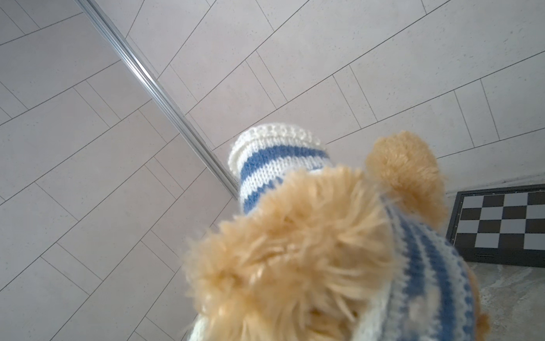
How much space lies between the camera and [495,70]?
0.46m

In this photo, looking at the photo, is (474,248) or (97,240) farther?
(97,240)

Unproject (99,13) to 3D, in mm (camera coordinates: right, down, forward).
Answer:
(-477, -398, 736)

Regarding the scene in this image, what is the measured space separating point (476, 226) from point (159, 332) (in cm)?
72.3

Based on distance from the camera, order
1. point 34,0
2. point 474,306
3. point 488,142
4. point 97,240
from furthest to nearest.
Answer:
point 34,0
point 97,240
point 488,142
point 474,306

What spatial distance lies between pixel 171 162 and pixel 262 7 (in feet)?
1.54

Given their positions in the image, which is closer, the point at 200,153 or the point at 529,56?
the point at 529,56

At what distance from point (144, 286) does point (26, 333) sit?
23.4 cm

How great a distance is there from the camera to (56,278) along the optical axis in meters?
0.53

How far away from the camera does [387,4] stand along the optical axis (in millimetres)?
473

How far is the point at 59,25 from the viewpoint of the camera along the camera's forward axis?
0.69m

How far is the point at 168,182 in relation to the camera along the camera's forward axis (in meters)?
0.77

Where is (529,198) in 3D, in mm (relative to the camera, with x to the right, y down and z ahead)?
(400, 42, 430)

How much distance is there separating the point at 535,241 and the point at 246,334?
19.19 inches

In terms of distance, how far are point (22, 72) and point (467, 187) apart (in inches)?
40.40

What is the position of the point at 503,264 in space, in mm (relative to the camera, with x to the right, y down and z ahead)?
(351, 135, 408)

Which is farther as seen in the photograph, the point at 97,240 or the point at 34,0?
the point at 34,0

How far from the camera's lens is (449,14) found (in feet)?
1.47

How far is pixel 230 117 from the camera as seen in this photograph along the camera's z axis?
2.486ft

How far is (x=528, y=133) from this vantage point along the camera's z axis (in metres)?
0.49

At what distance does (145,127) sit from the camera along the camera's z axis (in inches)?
30.20

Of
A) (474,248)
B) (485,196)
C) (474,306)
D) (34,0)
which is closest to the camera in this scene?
(474,306)

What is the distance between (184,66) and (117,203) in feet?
1.25
